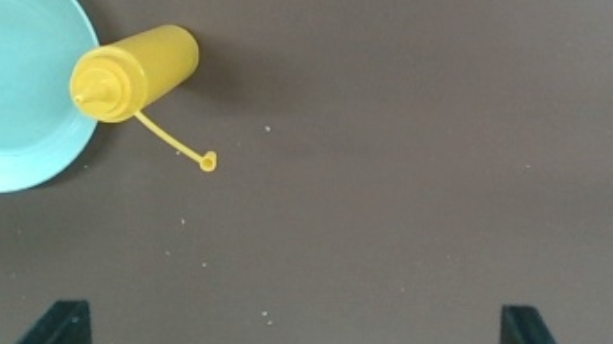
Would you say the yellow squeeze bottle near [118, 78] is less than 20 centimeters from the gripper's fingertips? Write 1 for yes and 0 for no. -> 0
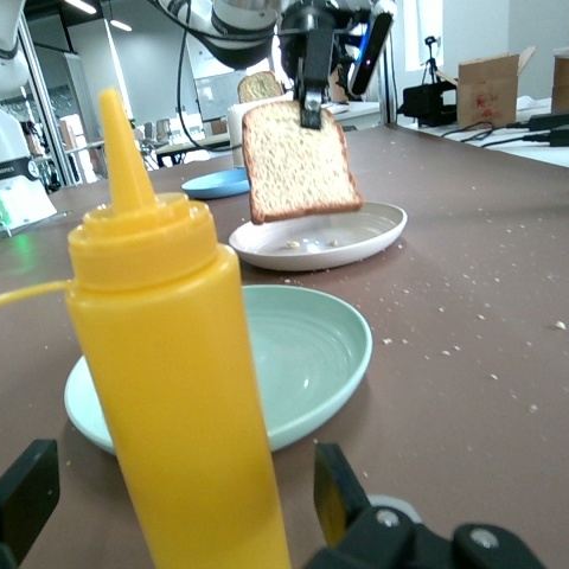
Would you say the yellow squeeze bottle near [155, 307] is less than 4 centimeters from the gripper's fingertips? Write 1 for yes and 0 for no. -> 0
